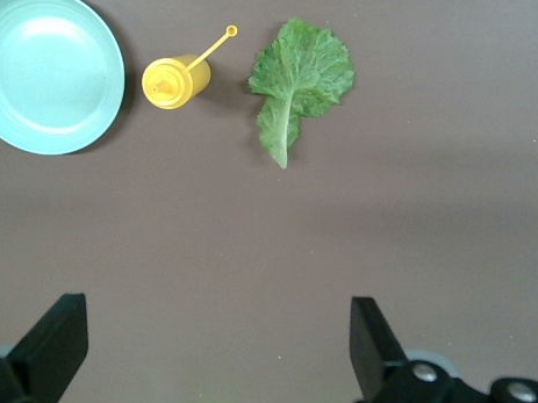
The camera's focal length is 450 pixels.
Operator: Swiping the green lettuce leaf away from the gripper: right or left, from the camera's view?
Robot: right
Operator: Tracing a straight line with your finger from the green lettuce leaf toward the yellow squeeze bottle at 176,80, do you move right or left?
Robot: left
